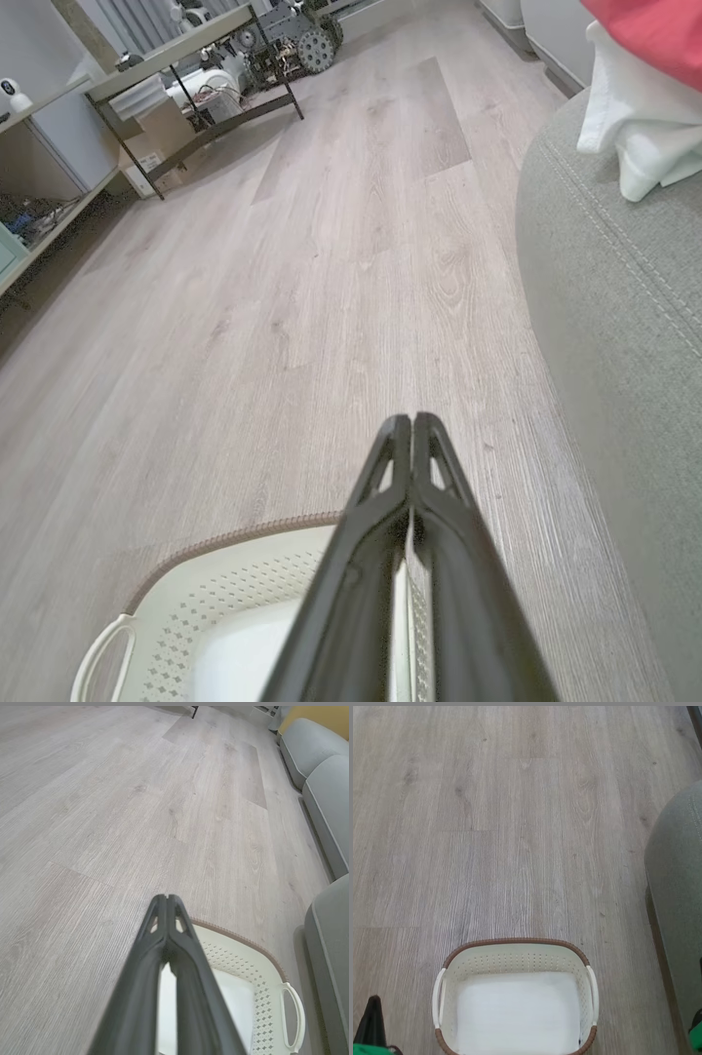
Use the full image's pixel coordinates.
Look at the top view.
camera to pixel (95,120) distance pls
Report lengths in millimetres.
~2250 mm
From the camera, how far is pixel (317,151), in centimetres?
~186 cm
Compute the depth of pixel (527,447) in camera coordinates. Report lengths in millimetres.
~604 mm
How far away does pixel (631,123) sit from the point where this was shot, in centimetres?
~29 cm
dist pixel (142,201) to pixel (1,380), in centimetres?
~115 cm
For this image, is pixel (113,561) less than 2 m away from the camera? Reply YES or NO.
YES
